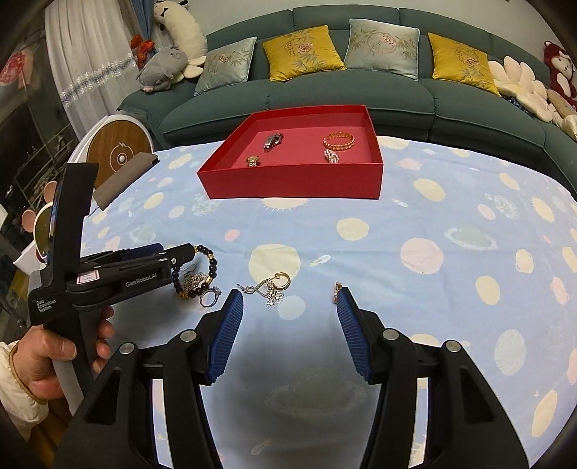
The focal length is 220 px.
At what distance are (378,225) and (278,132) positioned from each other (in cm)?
31.5

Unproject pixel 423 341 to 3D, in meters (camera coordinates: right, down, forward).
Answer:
(0.109, 0.086, 0.139)

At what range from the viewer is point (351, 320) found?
92 mm

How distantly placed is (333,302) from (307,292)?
25mm

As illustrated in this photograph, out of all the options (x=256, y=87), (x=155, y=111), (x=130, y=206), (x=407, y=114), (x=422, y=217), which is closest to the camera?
(x=422, y=217)

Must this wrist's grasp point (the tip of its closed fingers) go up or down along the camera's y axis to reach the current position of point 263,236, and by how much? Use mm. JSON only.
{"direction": "up", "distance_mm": 34}

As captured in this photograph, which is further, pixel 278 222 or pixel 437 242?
pixel 278 222

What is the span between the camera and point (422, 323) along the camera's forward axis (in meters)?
0.15

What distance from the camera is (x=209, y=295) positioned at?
0.678 ft

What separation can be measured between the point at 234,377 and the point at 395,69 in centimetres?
132.0

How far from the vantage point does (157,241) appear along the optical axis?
0.28 meters

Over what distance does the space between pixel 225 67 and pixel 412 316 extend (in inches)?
58.55

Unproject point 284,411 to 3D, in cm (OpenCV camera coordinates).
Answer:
(-0.3, 13.1, 12.5)

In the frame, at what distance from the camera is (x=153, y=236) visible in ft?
0.94

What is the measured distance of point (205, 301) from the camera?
202mm

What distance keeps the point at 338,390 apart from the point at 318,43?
1411mm

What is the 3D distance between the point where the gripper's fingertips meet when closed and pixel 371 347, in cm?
6.5

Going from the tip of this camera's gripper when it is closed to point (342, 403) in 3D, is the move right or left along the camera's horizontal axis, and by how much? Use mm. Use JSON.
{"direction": "right", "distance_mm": 38}

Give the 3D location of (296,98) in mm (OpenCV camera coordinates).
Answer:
(33, -561, 796)

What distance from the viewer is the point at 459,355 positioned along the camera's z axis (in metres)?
0.06

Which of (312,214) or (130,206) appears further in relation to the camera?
(130,206)

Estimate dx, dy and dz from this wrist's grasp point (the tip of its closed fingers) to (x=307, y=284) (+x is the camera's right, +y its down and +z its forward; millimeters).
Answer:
(16, 9, 68)

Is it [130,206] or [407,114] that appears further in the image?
[407,114]

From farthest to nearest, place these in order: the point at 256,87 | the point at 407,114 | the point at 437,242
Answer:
the point at 256,87 → the point at 407,114 → the point at 437,242

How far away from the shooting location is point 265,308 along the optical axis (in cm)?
18.8

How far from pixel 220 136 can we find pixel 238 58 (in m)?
0.58

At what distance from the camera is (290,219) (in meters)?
0.26
